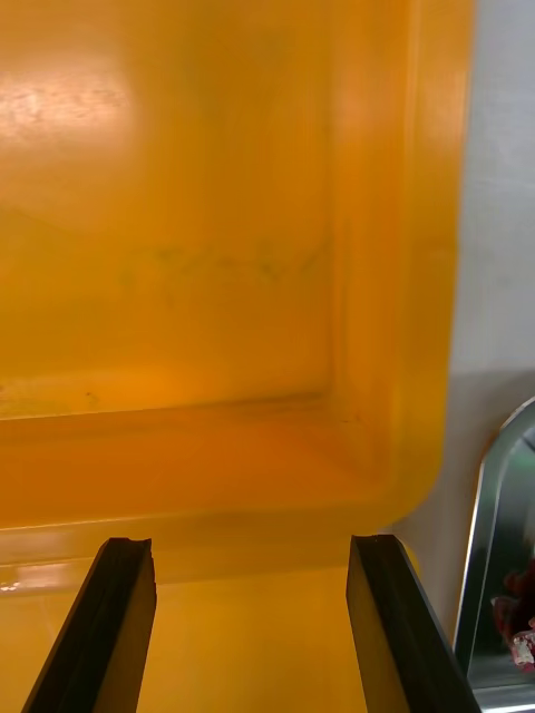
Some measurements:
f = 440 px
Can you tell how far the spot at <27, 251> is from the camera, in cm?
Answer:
I'd estimate 17.2 centimetres.
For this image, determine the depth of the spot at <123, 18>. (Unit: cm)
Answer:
It's about 14.9 centimetres away.
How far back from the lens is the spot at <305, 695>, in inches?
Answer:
Its depth is about 10.7 inches.
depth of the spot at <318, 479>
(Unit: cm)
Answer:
Around 15.1 centimetres.
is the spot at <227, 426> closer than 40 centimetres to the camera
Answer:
yes
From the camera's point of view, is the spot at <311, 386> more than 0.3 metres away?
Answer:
no
